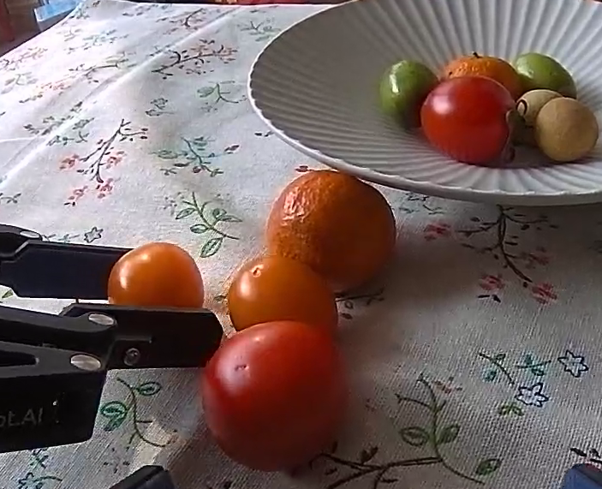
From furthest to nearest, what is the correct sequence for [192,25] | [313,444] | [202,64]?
[192,25], [202,64], [313,444]

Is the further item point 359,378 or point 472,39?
point 472,39

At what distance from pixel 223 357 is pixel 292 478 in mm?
36

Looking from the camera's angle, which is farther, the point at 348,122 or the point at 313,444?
the point at 348,122

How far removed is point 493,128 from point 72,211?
18.6 cm

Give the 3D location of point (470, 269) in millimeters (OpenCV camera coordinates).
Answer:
(56, 8, 207)

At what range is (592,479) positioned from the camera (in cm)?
10.8

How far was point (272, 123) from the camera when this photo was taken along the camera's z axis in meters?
0.226

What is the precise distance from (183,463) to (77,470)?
34 millimetres

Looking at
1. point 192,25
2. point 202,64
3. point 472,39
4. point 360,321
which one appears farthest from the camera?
point 192,25

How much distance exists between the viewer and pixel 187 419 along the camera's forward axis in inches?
7.05

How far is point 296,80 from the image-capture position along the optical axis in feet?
0.899

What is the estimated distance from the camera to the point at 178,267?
19.5 cm

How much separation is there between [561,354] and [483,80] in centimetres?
11.5

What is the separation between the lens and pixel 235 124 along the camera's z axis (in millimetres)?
320

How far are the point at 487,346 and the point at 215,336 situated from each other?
81 millimetres

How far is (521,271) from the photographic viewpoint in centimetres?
20.4

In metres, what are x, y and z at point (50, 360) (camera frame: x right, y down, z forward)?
(-0.053, 0.023, 0.125)

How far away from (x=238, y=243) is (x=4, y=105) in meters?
0.266

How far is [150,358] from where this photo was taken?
173 mm

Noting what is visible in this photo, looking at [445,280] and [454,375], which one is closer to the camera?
[454,375]

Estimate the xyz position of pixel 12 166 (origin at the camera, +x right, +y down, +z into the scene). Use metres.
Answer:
(-0.161, -0.047, 0.329)

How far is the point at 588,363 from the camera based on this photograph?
170 mm
